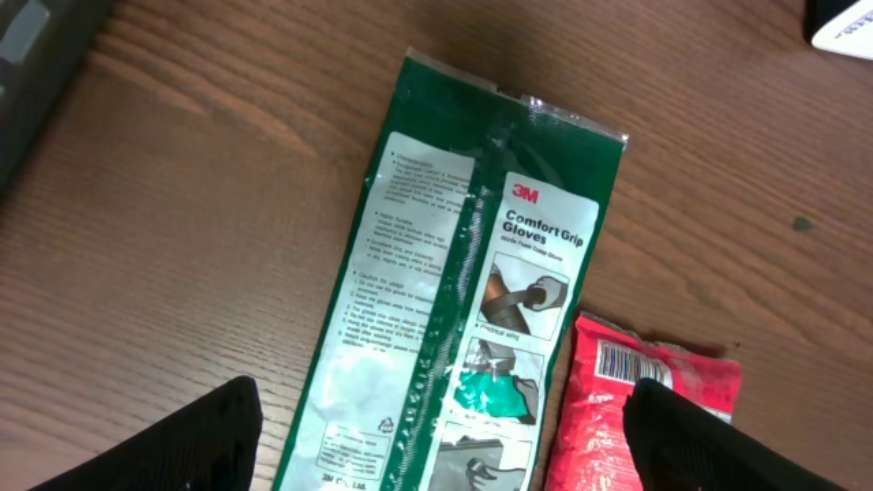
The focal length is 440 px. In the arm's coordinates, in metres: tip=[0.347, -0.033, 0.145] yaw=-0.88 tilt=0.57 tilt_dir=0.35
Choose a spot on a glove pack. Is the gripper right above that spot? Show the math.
Glove pack: pixel (452, 300)
Spot straight below the gripper: (382, 330)
Gap right in the picture ~ 0.037 m
Gap up in the picture ~ 0.016 m
Picture right, in the arm's axes = (cos(yaw), sin(yaw)) = (cos(-0.88), sin(-0.88)) = (0.637, -0.771)
Picture up, in the arm's axes = (-sin(yaw), cos(yaw)) = (0.771, 0.637)
Move = gap right * picture right + gap up * picture up = 0.037 * (0.637, -0.771) + 0.016 * (0.771, 0.637) = (0.036, -0.018) m
Goal = tip + move = (0.347, -0.033) + (0.036, -0.018) = (0.383, -0.051) m
Distance to move = sqrt(0.036**2 + (-0.018)**2) = 0.040 m
Lined up (within 0.02 m)? 0.040 >= 0.02, so no
